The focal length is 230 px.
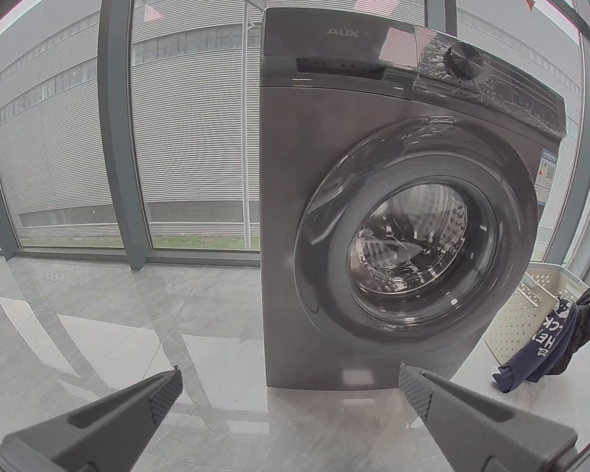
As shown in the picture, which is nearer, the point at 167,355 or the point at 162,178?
the point at 167,355

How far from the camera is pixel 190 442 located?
41.1 centimetres

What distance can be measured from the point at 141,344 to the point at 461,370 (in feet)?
3.784

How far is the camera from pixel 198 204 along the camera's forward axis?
1138mm

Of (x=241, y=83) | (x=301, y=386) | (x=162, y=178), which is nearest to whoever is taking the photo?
(x=301, y=386)

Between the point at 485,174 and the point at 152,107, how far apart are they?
4.192ft

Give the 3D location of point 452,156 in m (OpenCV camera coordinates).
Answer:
(0.240, -0.124, 0.308)

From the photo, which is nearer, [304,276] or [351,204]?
[351,204]

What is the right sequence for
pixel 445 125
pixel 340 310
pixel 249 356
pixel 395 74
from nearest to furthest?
1. pixel 395 74
2. pixel 445 125
3. pixel 340 310
4. pixel 249 356

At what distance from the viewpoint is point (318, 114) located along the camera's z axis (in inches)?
12.01

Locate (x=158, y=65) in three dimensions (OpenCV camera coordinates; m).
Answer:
(-0.628, -0.824, 0.851)

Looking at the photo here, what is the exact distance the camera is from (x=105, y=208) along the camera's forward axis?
1097 mm

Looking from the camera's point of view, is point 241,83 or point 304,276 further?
point 241,83

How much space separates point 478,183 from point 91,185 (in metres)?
1.640

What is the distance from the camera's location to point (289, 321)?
459mm

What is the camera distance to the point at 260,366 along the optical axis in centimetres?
65.7

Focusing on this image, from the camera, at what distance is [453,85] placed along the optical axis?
268 millimetres

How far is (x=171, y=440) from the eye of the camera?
40.4 centimetres

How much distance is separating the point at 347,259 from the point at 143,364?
2.413ft

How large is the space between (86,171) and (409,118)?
1526 millimetres

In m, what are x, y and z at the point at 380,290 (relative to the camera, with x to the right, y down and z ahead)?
(0.194, 0.122, 0.501)

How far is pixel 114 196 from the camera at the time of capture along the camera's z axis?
950 mm

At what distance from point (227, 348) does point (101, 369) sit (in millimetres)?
457
